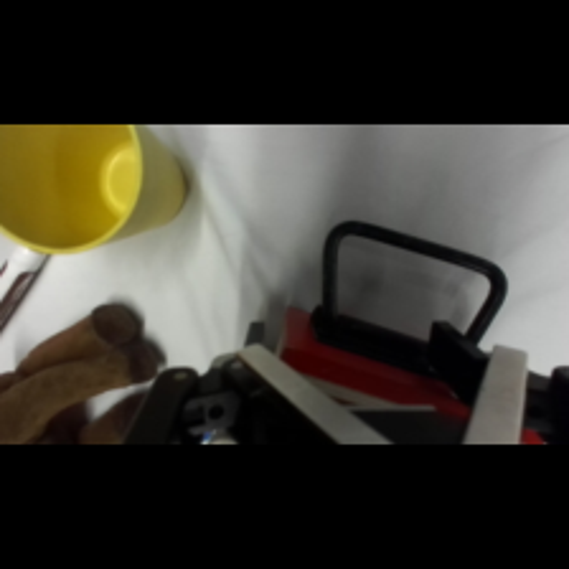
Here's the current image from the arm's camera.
1. Point to the yellow cup, then give the depth in millimetres. Don't guess: give "skip" if it isn't shown.
(77,184), 190 mm
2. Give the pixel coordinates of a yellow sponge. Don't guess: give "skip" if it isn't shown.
skip
